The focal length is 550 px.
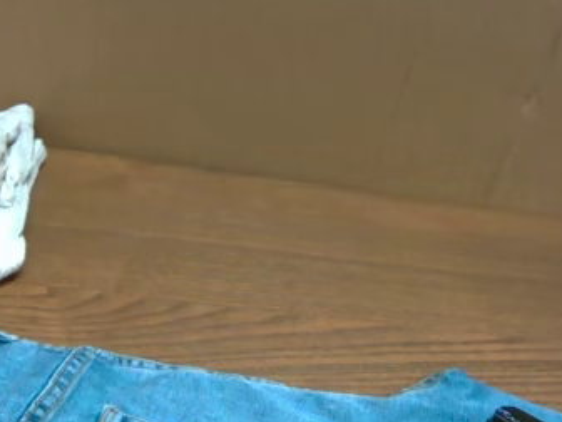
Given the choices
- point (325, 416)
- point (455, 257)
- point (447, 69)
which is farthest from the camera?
point (447, 69)

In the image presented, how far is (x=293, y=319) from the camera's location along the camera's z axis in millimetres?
405

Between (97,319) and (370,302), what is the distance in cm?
21.6

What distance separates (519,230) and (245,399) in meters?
0.451

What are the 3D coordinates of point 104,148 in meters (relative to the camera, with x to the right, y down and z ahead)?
(-0.199, -0.070, 0.598)

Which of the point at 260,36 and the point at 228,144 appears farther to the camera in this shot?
the point at 228,144

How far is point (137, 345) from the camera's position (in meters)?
0.342

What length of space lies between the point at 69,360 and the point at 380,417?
0.609 feet

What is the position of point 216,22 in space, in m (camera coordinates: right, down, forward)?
(-0.066, -0.187, 0.544)

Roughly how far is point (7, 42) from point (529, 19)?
20.77 inches

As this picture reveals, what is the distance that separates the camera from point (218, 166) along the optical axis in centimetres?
62.3

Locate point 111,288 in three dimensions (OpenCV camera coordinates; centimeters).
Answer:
(-12.6, 5.8, 39.0)

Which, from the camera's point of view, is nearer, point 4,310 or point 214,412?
point 214,412

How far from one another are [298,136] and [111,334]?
33.9 centimetres

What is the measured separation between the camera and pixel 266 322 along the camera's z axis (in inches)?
15.49

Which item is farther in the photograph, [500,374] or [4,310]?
[500,374]

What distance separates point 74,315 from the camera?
0.355m

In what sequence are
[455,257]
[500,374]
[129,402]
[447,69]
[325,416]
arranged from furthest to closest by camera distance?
[447,69] > [455,257] > [500,374] > [325,416] > [129,402]

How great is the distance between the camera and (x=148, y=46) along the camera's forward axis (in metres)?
0.548

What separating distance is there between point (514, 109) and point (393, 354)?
1.183ft

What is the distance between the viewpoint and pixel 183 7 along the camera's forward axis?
53.3cm

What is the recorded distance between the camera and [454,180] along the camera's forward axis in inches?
26.07

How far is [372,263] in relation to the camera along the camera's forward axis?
0.506 m
